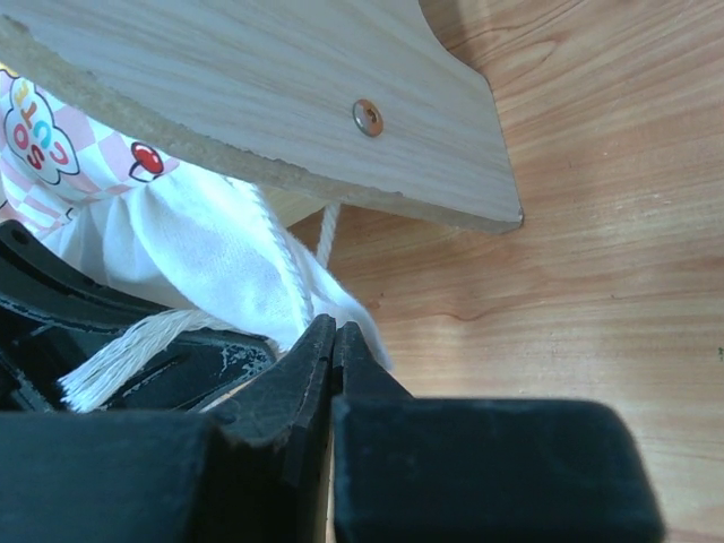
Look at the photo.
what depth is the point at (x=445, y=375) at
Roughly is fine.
about 24 cm

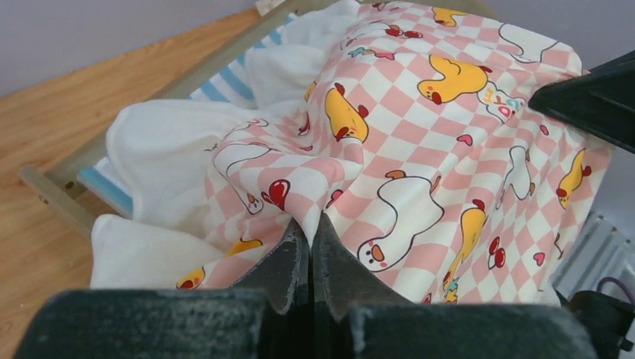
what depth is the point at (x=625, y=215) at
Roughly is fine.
about 68 cm

